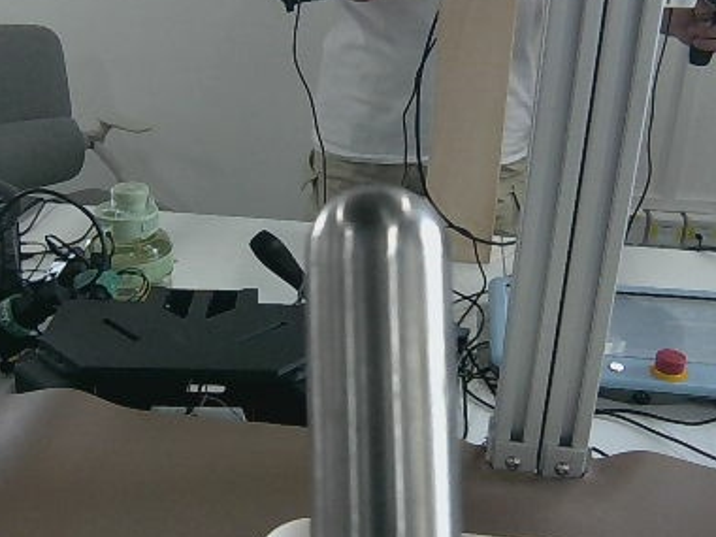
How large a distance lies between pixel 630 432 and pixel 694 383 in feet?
0.30

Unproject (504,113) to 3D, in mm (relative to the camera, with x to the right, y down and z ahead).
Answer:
(187, -198, 1126)

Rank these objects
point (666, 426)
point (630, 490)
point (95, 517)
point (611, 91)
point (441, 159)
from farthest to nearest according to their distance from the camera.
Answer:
1. point (441, 159)
2. point (666, 426)
3. point (630, 490)
4. point (95, 517)
5. point (611, 91)

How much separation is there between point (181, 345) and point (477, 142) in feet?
1.88

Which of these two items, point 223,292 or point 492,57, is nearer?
point 223,292

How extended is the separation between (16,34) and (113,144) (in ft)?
1.46

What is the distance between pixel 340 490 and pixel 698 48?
133.6 centimetres

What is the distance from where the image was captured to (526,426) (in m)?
0.59

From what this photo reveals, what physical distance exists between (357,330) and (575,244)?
45.8 centimetres

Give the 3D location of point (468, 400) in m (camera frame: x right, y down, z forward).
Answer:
(0.110, 0.131, 0.881)

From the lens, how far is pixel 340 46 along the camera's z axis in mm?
1499

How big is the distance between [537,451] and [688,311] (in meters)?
0.50

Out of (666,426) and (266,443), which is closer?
(266,443)

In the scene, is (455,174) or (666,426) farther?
(455,174)

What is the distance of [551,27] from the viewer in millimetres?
493

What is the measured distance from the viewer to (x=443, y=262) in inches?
4.28

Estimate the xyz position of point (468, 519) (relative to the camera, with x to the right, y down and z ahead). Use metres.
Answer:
(0.069, 0.156, 0.554)

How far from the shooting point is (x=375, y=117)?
4.908ft

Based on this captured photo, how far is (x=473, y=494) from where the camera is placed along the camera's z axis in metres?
0.58

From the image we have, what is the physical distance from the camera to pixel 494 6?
3.557ft

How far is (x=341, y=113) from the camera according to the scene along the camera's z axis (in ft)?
5.03

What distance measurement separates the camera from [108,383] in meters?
0.68

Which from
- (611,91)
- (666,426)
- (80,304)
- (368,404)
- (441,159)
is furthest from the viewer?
(441,159)
